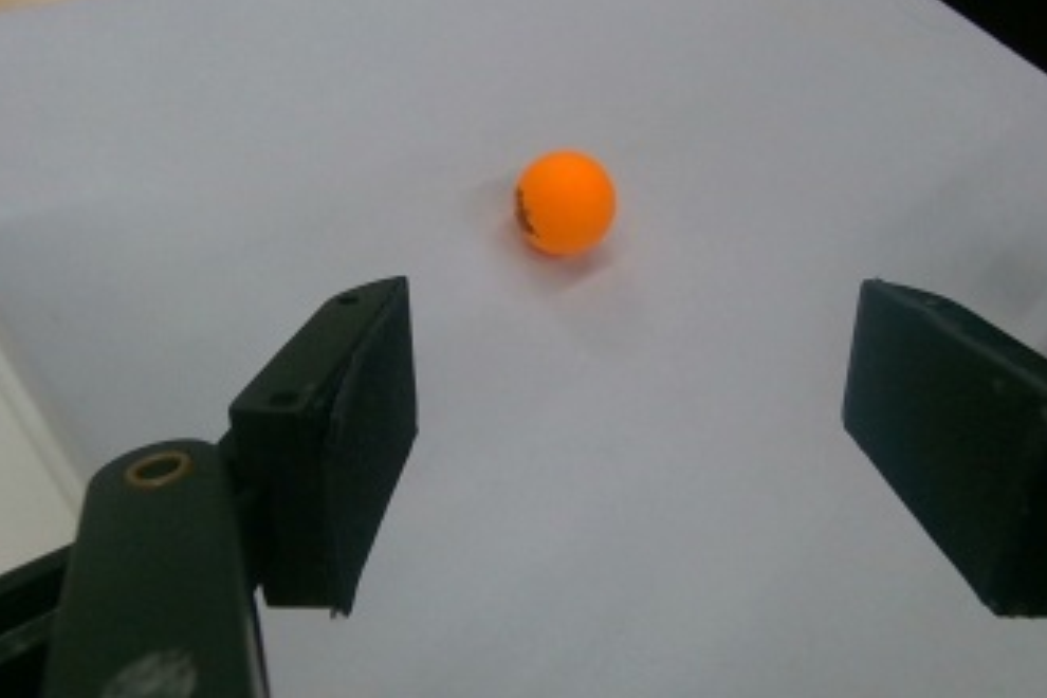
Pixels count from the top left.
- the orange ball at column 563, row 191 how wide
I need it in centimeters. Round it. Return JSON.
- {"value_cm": 4}
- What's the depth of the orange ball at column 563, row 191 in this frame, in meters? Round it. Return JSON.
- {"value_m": 0.26}
